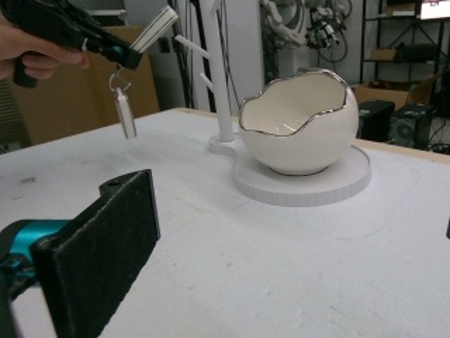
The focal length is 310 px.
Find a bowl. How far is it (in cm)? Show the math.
Location: (283, 144)
Edge pixels: (252, 156), (350, 90)
Size in the image = sqrt((350 - 252)^2 + (156 - 90)^2) = 118 px
Real size: about 12.2 cm
Distance = focal length * real size / size in the image = 310 * 12.2 / 118 = 32.1 cm
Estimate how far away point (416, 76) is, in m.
2.892
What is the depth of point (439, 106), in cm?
256.7
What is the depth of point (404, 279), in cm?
21.1
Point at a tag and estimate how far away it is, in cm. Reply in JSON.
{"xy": [121, 100], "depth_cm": 38.8}
